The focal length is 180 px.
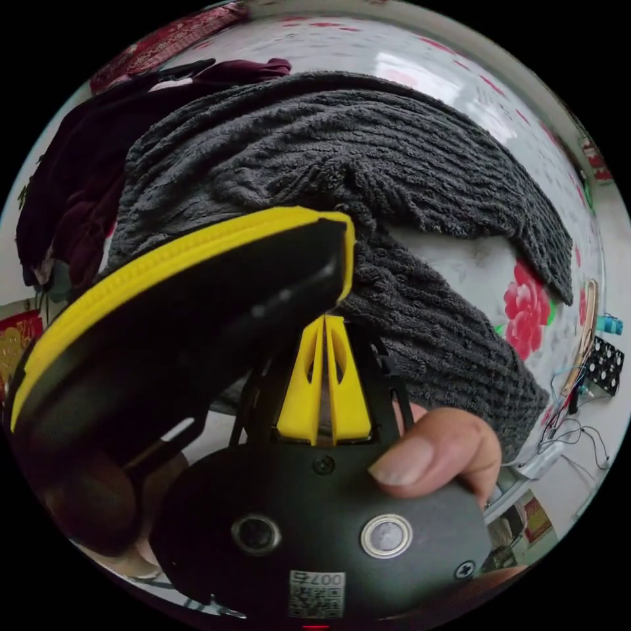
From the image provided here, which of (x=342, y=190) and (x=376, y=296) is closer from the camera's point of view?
(x=342, y=190)

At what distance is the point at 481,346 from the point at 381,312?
17.3cm

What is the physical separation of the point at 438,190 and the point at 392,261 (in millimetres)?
133

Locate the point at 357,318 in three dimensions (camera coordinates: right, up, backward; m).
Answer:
(0.046, 0.003, -0.208)

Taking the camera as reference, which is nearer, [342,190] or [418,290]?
[342,190]

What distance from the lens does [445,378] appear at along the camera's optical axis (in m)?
0.22

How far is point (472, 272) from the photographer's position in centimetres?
21.5

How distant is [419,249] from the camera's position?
0.21m

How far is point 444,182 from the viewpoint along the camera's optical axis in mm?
179

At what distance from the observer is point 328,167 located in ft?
0.42

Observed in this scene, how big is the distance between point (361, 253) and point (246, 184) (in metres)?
0.17

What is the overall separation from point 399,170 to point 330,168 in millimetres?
127

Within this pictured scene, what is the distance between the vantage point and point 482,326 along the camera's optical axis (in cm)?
20.2

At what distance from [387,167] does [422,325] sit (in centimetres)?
20.6

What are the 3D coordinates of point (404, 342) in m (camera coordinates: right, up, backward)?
(0.106, -0.025, -0.209)

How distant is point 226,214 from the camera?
20.1cm

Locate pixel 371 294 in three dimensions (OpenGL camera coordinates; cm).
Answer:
(6.1, 3.0, -19.9)

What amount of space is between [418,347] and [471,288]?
0.14m

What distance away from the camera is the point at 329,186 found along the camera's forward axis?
0.14 meters

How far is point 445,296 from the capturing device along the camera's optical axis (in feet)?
0.65
